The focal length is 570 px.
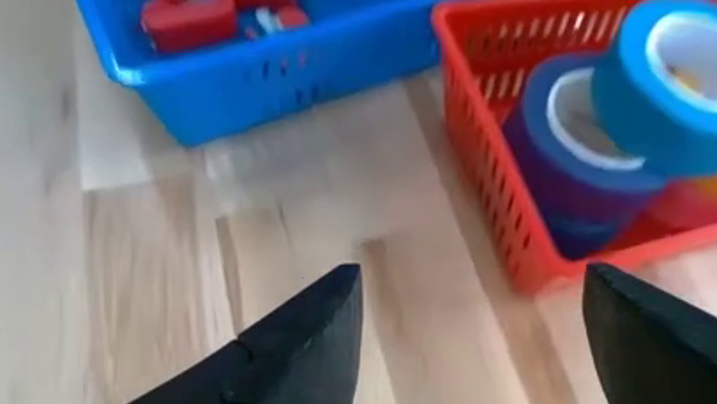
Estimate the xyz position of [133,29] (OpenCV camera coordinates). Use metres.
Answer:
(-0.097, -0.076, 0.260)

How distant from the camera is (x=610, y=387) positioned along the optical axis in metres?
0.091

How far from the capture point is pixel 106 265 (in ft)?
0.692

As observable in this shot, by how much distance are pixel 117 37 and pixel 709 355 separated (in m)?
0.207

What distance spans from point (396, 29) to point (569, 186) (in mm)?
91

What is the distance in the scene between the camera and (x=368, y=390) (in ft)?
0.635

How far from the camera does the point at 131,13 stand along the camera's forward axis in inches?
10.42

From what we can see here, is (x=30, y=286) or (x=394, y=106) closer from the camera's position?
(x=30, y=286)

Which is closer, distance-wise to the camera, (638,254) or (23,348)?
(638,254)

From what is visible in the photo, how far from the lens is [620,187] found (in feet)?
0.591

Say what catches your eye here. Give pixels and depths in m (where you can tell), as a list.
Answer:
- blue basket [258,64]: 0.206 m
- red basket [560,251]

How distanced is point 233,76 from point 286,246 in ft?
0.210

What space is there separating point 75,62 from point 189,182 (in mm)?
80

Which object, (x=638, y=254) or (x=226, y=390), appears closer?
(x=226, y=390)

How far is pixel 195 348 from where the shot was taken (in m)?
0.198

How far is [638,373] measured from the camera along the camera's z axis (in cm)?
8.1

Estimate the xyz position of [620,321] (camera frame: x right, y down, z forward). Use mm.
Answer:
(41, 19, 85)

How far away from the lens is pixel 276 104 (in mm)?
235
